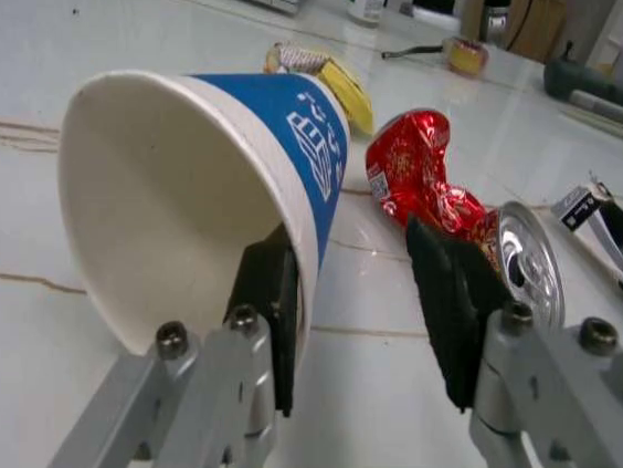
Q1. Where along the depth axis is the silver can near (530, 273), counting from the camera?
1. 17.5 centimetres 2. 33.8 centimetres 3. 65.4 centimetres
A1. 1. 17.5 centimetres

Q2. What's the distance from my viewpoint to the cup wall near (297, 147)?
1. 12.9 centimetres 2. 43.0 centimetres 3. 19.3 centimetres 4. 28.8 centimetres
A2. 1. 12.9 centimetres

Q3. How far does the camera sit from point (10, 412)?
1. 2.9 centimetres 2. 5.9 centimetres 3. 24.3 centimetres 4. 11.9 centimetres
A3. 4. 11.9 centimetres

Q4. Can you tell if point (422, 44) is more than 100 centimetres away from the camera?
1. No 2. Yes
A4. 1. No

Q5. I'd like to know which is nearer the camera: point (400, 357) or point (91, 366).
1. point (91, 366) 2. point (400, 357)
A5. 1. point (91, 366)

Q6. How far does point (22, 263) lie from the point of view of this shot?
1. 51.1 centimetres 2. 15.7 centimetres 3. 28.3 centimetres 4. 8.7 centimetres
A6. 2. 15.7 centimetres

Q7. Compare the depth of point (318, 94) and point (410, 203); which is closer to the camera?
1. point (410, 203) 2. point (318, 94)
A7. 2. point (318, 94)

